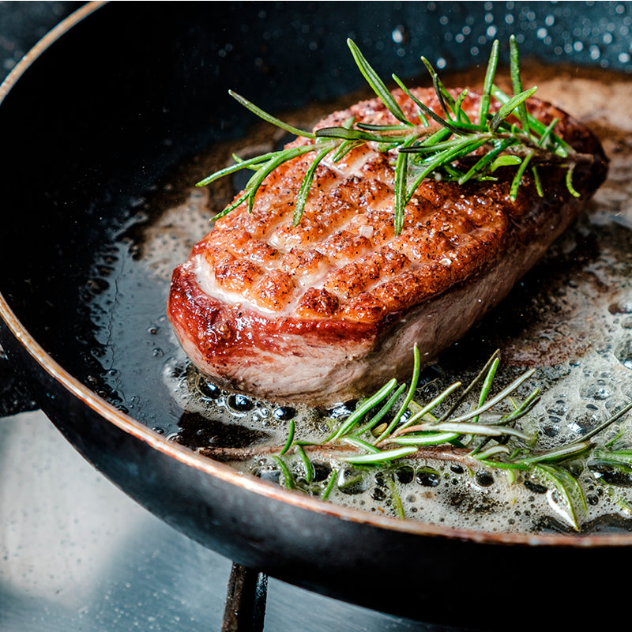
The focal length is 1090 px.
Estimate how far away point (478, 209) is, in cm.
30.8
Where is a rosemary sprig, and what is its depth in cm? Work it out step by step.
Position in the image: (423, 140)
Edge pixels: (199, 184), (553, 127)
Apparent size = sqrt((553 - 199)^2 + (184 - 127)^2) = 359 px
True size ≈ 9.9 cm
Distance from the camera = focal length * true size / apparent size = 1090 * 9.9 / 359 = 30.1 cm
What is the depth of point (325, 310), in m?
0.281
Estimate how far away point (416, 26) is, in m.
0.400
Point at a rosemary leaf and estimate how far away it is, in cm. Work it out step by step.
Position in the image: (517, 80)
Edge pixels: (510, 35), (527, 134)
Apparent size = sqrt((527 - 510)^2 + (134 - 35)^2) = 100 px
True size ≈ 2.8 cm
Distance from the camera = focal length * true size / apparent size = 1090 * 2.8 / 100 = 30.5 cm
